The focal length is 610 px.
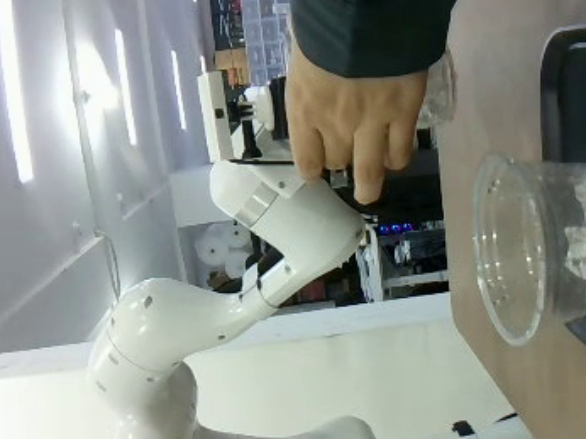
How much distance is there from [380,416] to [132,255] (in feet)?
11.263

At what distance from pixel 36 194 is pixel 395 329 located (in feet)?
7.961

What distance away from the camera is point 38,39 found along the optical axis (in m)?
3.462

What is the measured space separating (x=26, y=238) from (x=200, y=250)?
347.7cm

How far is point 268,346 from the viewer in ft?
6.179

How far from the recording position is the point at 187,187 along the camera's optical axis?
20.493 feet

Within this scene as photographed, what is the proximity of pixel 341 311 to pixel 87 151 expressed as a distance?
271.5 centimetres

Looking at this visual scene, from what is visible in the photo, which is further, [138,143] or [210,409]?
[138,143]

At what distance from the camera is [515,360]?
27.37 inches

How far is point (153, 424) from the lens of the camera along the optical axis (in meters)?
0.772

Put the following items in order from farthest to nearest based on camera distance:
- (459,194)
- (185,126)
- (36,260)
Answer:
1. (185,126)
2. (36,260)
3. (459,194)

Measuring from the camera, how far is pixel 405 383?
1.905 m

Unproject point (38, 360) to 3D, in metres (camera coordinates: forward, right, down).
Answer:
(2.129, -0.979, 0.504)

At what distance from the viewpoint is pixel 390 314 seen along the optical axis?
1.972 meters

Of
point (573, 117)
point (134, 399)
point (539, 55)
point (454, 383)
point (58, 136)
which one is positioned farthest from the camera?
point (58, 136)

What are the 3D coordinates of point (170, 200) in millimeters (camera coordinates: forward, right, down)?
(6080, -1244, -204)

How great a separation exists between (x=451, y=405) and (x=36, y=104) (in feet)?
9.539

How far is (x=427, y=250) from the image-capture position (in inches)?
127.72

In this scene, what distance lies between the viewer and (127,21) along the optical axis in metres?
5.061

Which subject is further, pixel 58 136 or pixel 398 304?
pixel 58 136

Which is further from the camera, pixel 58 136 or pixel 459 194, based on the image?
pixel 58 136

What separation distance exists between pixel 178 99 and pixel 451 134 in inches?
231.13

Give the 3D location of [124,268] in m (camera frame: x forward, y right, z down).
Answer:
(4.680, -1.338, 0.364)
